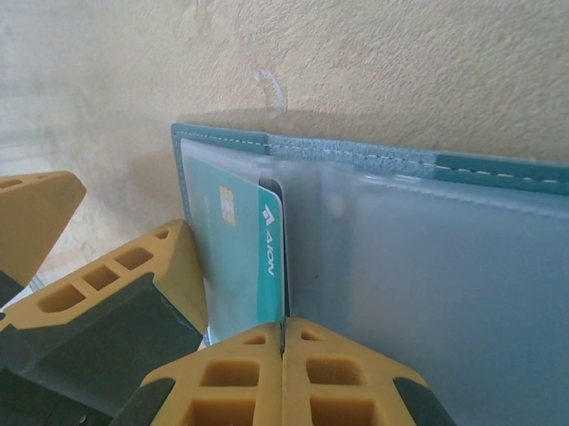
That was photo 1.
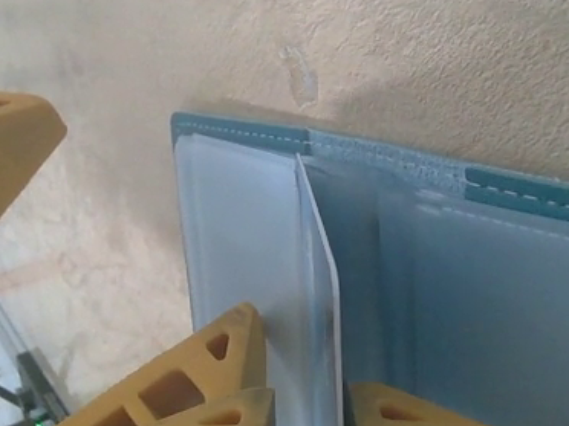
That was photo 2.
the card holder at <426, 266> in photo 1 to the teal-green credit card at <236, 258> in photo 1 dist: 60 millimeters.
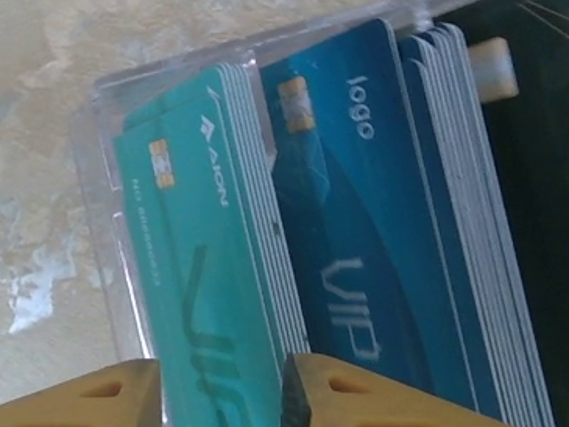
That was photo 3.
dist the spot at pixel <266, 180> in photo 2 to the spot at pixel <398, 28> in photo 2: 51 millimeters.
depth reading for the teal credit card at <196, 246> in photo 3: 136 millimeters.
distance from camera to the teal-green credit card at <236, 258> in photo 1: 113 millimeters.
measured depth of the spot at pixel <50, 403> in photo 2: 460 millimeters.
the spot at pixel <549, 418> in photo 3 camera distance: 109 millimeters.
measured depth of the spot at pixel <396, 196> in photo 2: 108 millimeters.
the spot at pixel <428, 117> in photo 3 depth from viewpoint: 107 millimeters.
